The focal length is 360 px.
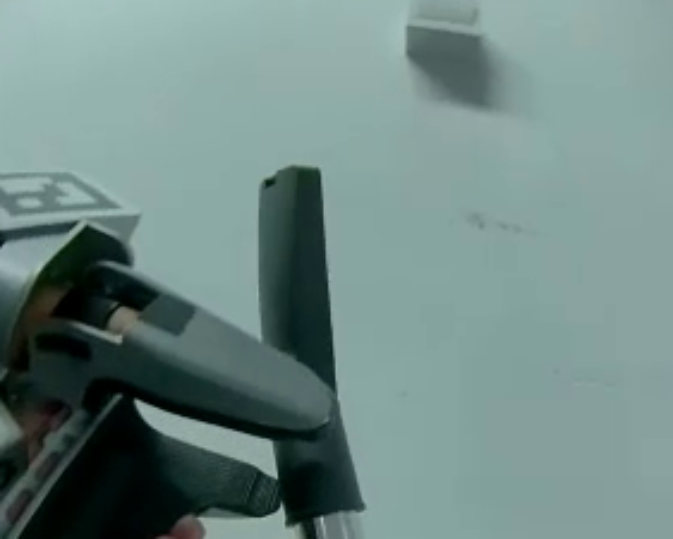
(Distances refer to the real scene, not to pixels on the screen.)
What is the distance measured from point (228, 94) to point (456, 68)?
0.865 feet

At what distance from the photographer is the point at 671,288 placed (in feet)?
1.083

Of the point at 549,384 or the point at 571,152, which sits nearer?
the point at 549,384

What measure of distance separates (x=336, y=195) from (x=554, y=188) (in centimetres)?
23.6

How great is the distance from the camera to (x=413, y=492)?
302 millimetres

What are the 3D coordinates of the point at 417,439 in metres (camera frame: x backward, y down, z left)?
(-0.316, 0.162, -0.079)

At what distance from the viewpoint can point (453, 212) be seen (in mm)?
377

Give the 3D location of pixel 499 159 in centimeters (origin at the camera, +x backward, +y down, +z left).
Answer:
(-38.9, -12.8, -17.2)

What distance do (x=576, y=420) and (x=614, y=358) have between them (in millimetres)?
82

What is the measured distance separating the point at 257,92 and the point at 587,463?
0.558 m

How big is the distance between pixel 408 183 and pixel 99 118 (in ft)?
1.362

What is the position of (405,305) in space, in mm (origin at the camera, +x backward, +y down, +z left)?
(-357, 34, -68)

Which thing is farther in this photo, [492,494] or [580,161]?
[580,161]

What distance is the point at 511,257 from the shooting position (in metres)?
0.358

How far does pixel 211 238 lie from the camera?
39.5 centimetres

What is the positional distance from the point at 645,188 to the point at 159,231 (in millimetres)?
561

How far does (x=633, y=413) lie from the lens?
0.971ft

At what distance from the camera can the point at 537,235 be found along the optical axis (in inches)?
14.23

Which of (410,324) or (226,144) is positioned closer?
(410,324)

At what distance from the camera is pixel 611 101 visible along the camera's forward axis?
1.311ft

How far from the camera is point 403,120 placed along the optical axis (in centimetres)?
41.0
